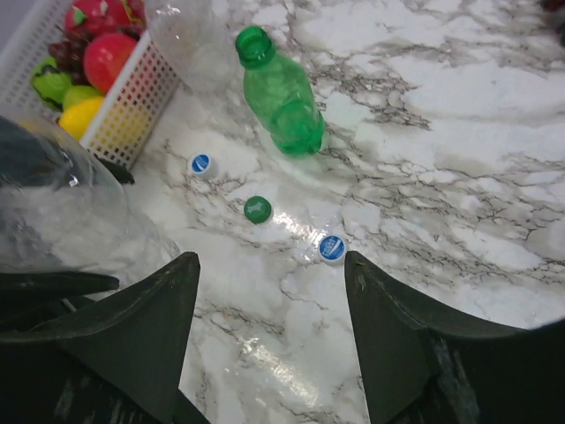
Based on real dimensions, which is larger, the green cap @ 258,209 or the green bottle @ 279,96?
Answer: the green bottle
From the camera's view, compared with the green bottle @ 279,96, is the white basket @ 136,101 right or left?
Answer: left
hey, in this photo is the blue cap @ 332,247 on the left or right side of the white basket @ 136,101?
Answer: right
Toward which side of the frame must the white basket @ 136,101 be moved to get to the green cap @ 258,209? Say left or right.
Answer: right
